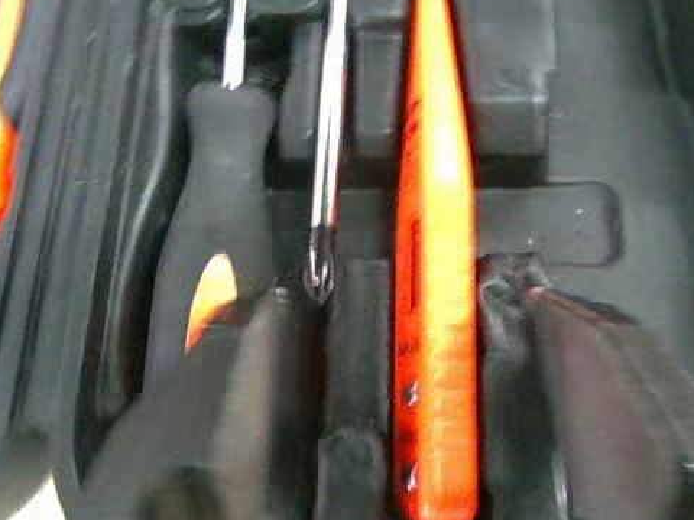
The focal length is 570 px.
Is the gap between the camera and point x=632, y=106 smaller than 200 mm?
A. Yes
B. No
A

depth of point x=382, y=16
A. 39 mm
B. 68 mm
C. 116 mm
C

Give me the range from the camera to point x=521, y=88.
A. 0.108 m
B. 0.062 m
A

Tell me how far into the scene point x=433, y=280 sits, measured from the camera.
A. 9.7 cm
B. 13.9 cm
A

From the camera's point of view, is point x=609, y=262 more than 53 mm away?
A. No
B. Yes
B

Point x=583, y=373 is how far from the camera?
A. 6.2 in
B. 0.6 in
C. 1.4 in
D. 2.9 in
D

